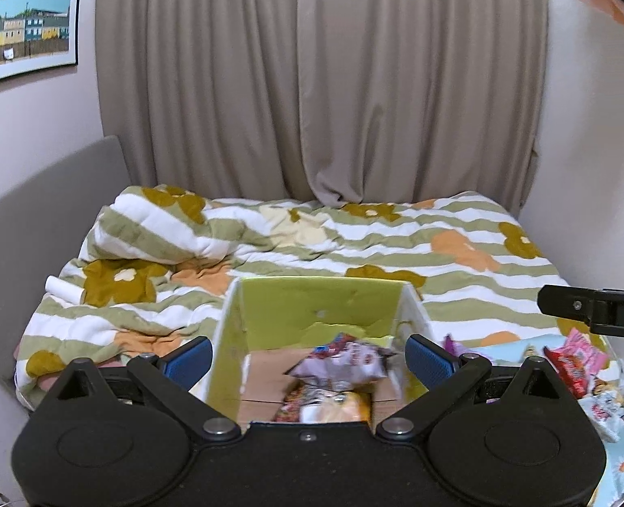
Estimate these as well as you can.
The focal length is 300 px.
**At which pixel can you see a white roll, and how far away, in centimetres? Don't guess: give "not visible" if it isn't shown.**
(64, 289), 64.3 centimeters

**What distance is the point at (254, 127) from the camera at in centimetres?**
127.2

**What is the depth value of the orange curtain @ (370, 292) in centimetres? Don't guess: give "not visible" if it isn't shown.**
not visible

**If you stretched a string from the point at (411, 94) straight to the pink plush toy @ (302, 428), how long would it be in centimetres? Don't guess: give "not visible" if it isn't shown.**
not visible

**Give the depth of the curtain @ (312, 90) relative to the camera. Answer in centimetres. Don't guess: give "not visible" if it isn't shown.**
108.6

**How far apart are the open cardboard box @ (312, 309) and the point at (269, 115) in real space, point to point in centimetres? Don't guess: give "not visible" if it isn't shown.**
106.0

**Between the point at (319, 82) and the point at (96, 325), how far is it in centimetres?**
114.0

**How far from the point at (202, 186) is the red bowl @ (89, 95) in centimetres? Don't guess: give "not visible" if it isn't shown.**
not visible

